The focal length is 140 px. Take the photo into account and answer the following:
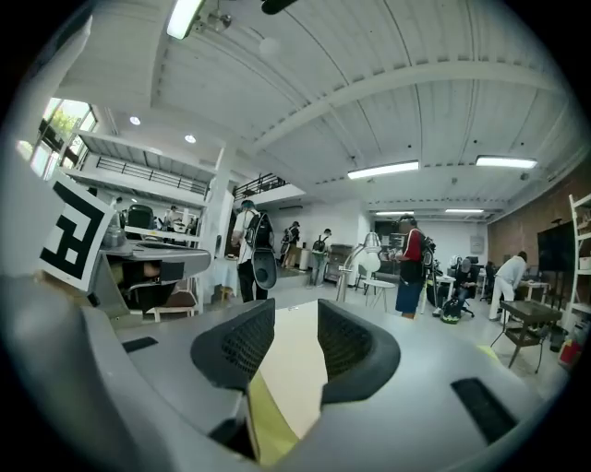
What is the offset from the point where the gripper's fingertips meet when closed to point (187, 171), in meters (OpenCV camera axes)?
(-1.367, -0.857, 1.343)

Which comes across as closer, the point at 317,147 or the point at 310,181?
the point at 317,147

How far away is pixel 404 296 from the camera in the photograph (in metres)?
1.296

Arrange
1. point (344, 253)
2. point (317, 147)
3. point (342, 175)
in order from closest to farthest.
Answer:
point (317, 147) < point (342, 175) < point (344, 253)

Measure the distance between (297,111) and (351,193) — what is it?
9.711 ft

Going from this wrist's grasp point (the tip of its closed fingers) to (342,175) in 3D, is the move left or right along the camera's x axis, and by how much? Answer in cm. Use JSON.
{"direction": "right", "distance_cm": 113.6}

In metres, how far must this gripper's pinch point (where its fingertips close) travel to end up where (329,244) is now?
4.633

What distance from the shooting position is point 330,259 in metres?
4.428

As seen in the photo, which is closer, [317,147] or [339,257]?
[317,147]

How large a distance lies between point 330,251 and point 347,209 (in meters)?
1.485

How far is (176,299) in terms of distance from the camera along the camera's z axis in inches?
39.24

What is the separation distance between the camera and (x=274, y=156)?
106.84 inches

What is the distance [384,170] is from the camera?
6.309 feet

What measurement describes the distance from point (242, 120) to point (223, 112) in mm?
328

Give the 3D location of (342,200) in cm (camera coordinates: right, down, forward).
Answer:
(160.5, -112.0, 454.3)

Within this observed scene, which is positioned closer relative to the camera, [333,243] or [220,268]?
[220,268]

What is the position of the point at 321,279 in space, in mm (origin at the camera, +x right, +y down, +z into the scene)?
(769, 1329, 3838)

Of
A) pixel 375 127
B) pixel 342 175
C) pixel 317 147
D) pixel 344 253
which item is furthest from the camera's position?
pixel 344 253

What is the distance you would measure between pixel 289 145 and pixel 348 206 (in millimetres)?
2880

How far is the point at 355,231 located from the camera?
4.127m

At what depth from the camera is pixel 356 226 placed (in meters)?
4.128

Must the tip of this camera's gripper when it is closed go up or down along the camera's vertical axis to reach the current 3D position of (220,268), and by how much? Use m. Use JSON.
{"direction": "down", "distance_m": 0.427}

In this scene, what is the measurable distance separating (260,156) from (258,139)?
0.415 metres

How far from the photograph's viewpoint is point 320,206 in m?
5.007

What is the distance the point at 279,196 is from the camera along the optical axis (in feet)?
15.918

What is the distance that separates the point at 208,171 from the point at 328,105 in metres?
1.615

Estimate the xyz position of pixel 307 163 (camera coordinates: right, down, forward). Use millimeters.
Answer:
(285, -1524, 2852)
